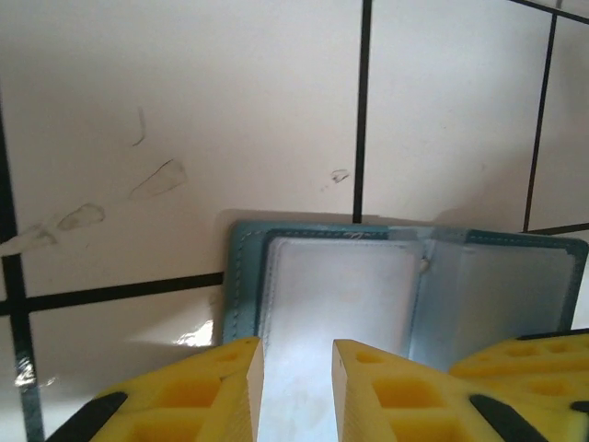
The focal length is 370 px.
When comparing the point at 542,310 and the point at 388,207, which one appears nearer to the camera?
the point at 388,207

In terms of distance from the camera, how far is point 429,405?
0.067 metres

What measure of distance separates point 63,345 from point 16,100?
6.1 cm

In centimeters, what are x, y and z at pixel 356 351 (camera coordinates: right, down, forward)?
(1.4, 2.9, 8.1)

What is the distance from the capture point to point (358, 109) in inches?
4.76

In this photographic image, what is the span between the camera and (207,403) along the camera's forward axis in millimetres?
72

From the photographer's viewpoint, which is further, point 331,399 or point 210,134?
point 331,399

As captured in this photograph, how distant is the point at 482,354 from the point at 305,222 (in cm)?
8.4

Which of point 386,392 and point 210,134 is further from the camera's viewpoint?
point 210,134

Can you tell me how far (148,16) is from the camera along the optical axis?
0.293 feet

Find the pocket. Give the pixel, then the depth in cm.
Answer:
(295,390), 12.2 cm

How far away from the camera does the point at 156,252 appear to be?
0.100m

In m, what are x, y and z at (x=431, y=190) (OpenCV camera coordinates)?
(0.054, -0.013, 0.142)

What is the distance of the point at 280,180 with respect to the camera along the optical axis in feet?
0.371

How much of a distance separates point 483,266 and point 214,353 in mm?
107

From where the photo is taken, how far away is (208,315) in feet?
0.361

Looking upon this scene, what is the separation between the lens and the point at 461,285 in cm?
13.4

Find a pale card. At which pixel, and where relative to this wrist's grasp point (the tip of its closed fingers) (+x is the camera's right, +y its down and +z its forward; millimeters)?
(336, 291), offset (13, -12, 27)
